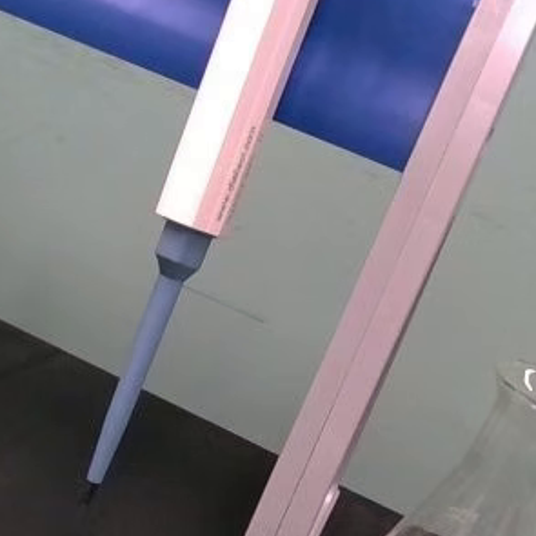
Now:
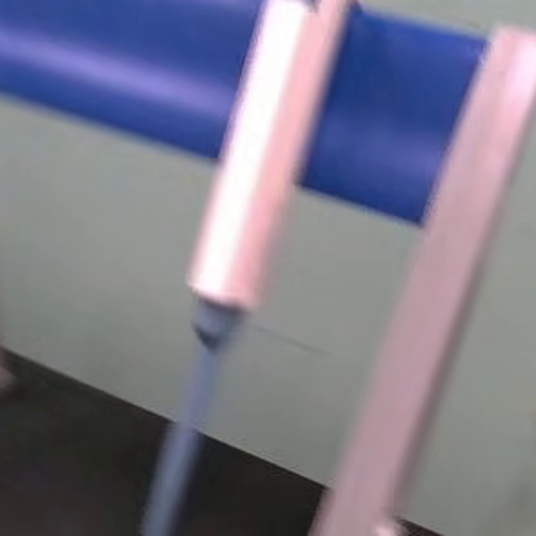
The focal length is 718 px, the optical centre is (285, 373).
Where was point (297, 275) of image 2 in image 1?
[243, 236]
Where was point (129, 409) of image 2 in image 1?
[64, 356]
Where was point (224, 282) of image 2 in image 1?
[195, 213]
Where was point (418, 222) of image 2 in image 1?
[400, 166]
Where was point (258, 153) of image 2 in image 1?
[241, 73]
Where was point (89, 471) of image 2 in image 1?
[19, 415]
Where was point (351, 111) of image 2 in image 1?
[338, 44]
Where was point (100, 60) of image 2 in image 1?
out of view
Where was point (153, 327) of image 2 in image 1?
[89, 279]
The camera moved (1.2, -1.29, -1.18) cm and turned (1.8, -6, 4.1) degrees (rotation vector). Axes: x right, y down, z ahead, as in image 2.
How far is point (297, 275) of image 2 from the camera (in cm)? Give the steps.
Same point in image 1: (243, 236)
Lens distortion: small
Corrected for the turn = (243, 236) rotated by (-1.8, 6, -4.1) degrees = (309, 260)
Disparity in y = 260 - 275 = -15 px
Pixels from centre = 260 - 373 = -113 px
Depth = (focal length × move down - pixels from centre × move ahead) / disparity = (718 × (-1.29) - (-113) × (-1.18)) / (-15) = (-926.22 - 133.34) / (-15) = -1059.56 / (-15) = 70.6 cm
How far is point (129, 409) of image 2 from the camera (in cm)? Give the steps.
Same point in image 1: (64, 356)
Lens distortion: small
Corrected for the turn = (64, 356) rotated by (-1.8, 6, -4.1) degrees = (144, 391)
Disparity in y = 391 - 409 = -18 px
Pixels from centre = 391 - 373 = 18 px
Depth = (focal length × move down - pixels from centre × move ahead) / disparity = (718 × (-1.29) - 18 × (-1.18)) / (-18) = (-926.22 - (-21.24)) / (-18) = -904.98 / (-18) = 50.3 cm
